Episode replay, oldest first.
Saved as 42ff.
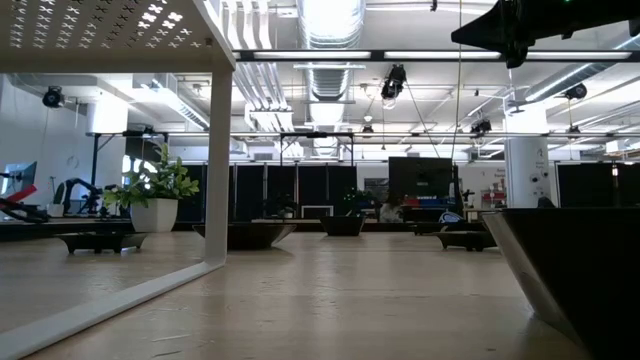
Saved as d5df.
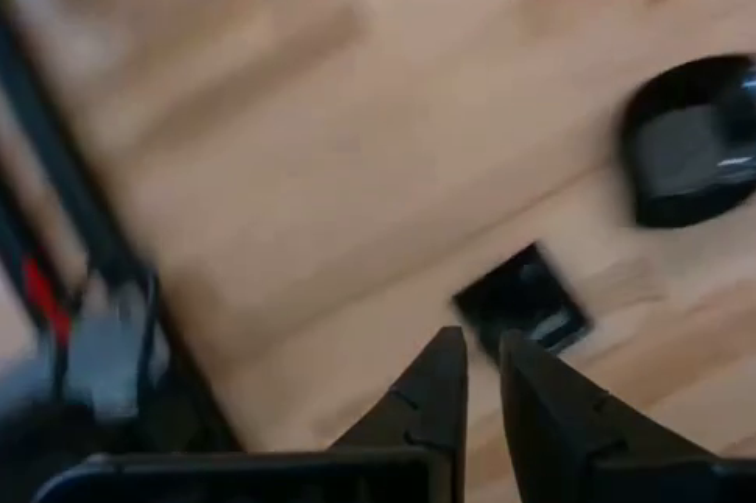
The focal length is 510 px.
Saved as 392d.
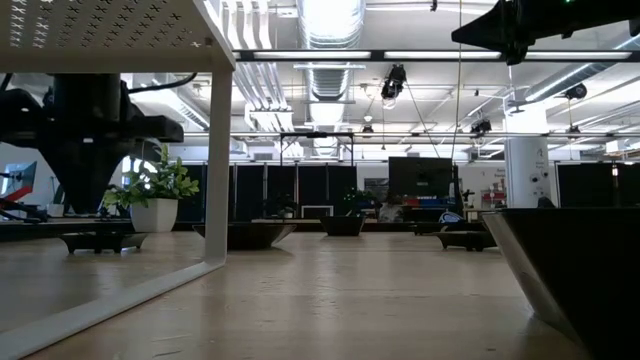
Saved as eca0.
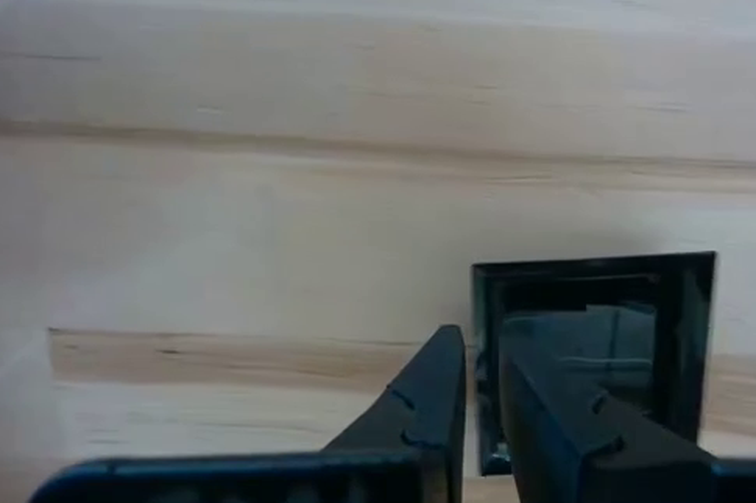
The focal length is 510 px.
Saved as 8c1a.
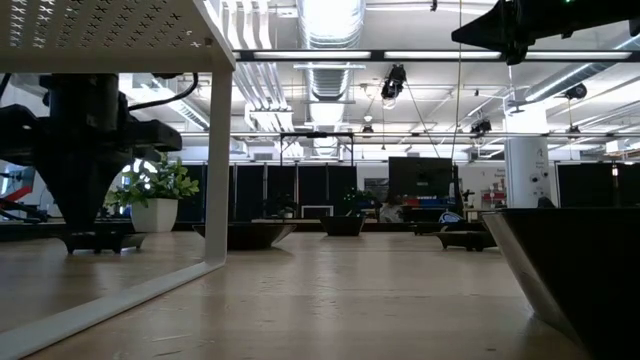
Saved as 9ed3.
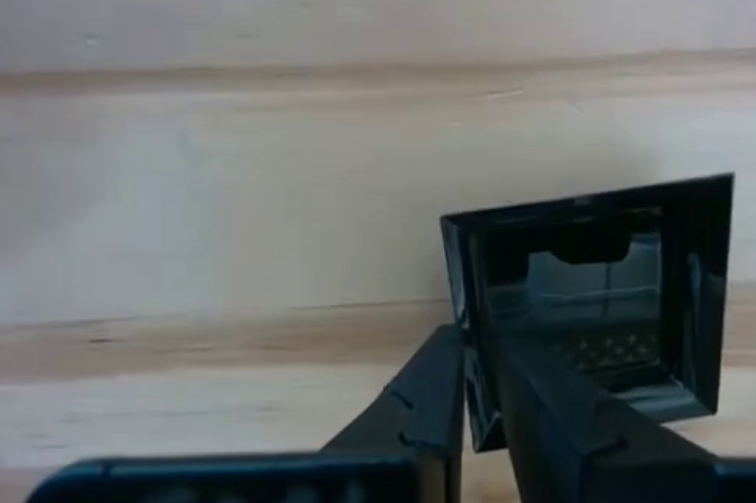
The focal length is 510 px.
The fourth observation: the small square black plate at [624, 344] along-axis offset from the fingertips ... 2.3 cm
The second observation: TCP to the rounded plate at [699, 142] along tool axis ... 20.0 cm
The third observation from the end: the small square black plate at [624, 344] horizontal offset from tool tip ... 3.9 cm to the right
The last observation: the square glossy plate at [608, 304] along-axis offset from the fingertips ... 1.3 cm
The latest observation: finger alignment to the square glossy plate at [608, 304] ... 3.0 cm to the right, 0.5 cm up
